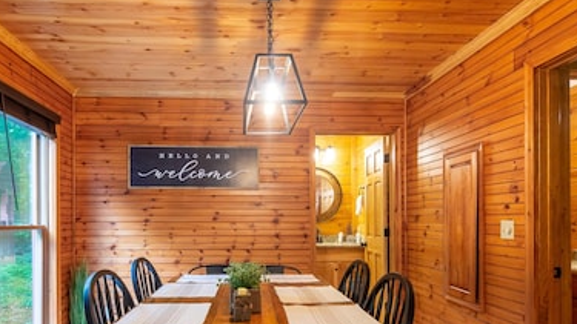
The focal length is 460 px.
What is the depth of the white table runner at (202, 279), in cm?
322.9
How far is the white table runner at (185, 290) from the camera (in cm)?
272.3
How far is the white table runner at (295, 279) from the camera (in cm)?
325.8
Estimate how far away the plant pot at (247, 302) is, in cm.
193.3
